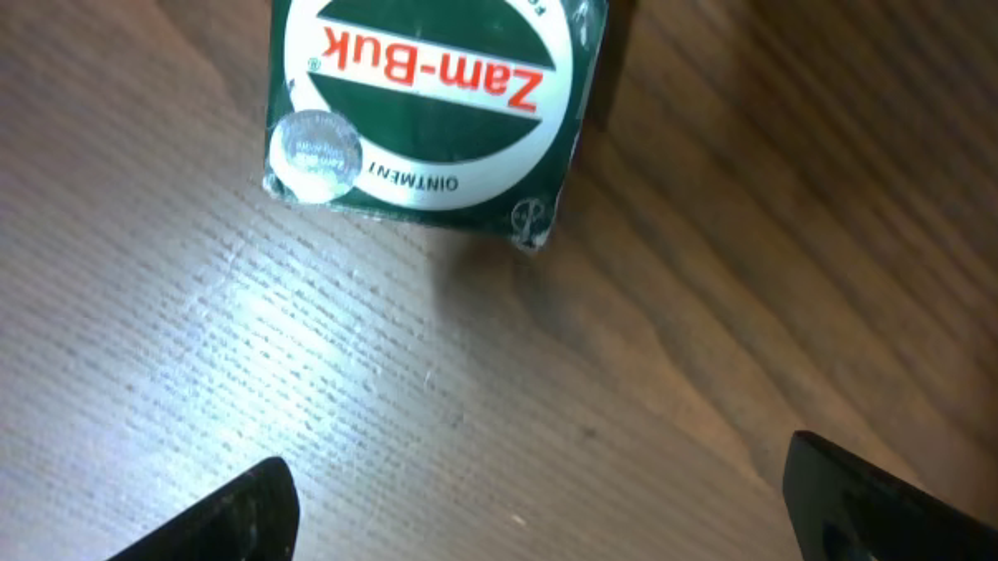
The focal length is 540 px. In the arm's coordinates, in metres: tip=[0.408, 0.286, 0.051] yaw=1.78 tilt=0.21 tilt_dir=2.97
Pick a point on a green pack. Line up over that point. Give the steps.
Green pack: at (427, 90)
Spot straight below the gripper: (509, 374)
Error right in the picture ≈ -0.017 m
Error up in the picture ≈ 0.071 m
Picture right, in the arm's axes = (cos(yaw), sin(yaw)) = (cos(1.78), sin(1.78)) = (-0.208, 0.978)
Picture up, in the arm's axes = (-sin(yaw), cos(yaw)) = (-0.978, -0.208)
Move = error right · picture right + error up · picture up = -0.017 · (-0.208, 0.978) + 0.071 · (-0.978, -0.208) = (-0.066, -0.031) m
Target = tip + move = (0.408, 0.286) + (-0.066, -0.031) = (0.342, 0.255) m
Length of the move = √((-0.066)² + (-0.031)²) = 0.073 m
Lined up to begin with (within 0.02 m)? 0.073 ≥ 0.02, so no
